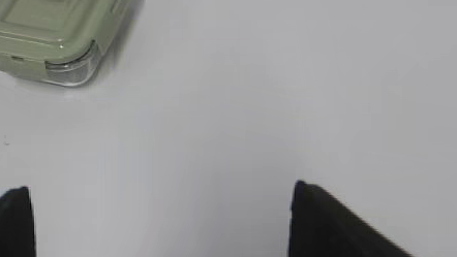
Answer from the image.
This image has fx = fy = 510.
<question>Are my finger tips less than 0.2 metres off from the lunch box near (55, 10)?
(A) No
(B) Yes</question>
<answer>(A)</answer>
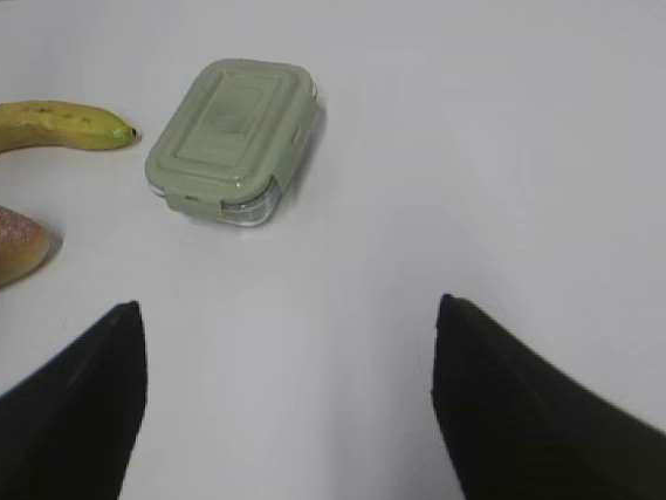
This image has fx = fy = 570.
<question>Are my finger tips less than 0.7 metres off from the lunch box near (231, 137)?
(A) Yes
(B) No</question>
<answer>(A)</answer>
